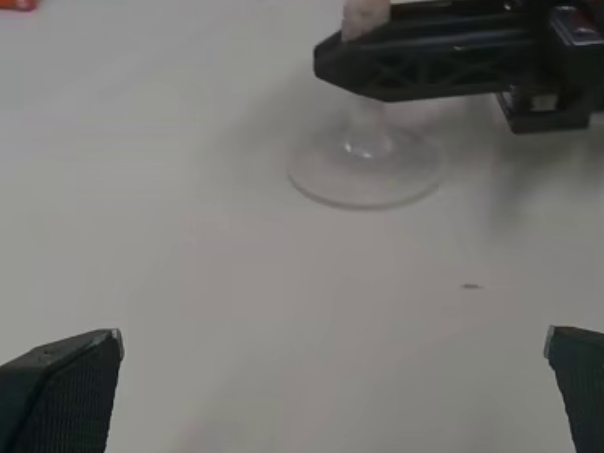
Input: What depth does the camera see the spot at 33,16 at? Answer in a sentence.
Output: The depth is 448 mm.
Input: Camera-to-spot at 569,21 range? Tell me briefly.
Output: Estimated at 219 mm.
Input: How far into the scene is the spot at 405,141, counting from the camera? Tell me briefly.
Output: 290 mm.
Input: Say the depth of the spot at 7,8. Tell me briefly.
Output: Roughly 459 mm from the viewpoint.
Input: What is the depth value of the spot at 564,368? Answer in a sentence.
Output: The spot at 564,368 sits about 100 mm away.
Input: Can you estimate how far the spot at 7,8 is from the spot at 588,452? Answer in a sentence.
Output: They're about 483 mm apart.
